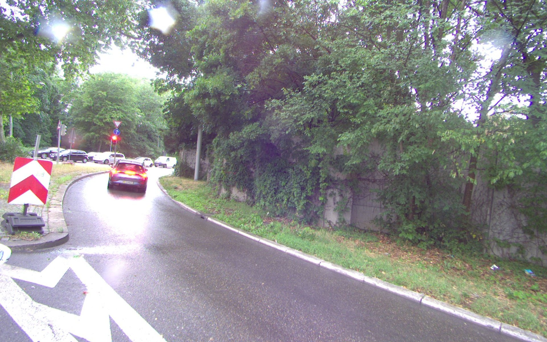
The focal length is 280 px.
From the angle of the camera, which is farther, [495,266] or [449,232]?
[449,232]

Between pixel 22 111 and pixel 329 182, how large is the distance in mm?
20299

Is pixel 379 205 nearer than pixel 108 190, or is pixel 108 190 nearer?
pixel 379 205

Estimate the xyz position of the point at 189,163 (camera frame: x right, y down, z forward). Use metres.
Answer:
(-7.60, -1.27, 25.05)

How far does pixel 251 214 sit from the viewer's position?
31.7ft

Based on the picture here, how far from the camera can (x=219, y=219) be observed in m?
9.53

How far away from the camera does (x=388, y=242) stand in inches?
307

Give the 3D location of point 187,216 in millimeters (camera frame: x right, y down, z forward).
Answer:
(-3042, 1267, 9834)

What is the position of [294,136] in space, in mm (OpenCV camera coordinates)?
(704, -1418, 9876)

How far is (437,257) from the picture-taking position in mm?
6722

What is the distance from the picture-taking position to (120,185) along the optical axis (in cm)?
1321

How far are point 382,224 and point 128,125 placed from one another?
2321 inches

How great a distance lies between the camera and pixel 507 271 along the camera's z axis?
605cm

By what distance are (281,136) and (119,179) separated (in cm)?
920

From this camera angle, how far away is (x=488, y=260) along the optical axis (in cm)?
688

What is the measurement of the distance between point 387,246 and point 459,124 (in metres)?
3.25

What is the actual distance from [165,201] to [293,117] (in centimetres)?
757

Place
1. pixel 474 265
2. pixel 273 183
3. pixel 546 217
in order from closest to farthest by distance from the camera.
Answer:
pixel 474 265 → pixel 546 217 → pixel 273 183

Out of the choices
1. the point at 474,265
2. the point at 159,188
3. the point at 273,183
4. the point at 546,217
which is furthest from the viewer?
the point at 159,188

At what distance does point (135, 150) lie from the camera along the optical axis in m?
63.2

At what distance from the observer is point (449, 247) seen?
7.28 meters

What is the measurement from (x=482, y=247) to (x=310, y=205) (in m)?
4.83

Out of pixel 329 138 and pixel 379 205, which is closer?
pixel 329 138
